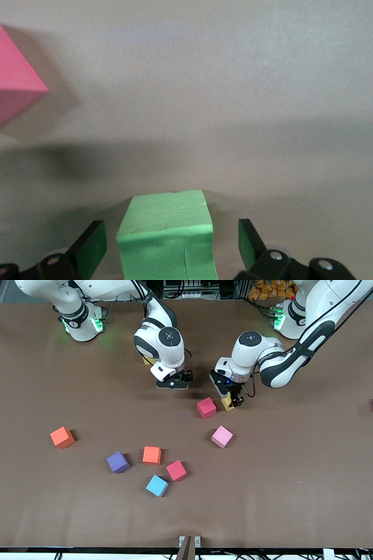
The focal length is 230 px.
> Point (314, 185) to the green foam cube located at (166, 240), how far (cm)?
13.9 centimetres.
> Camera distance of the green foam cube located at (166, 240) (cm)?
13.0 centimetres.
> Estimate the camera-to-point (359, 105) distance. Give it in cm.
18.4 centimetres.
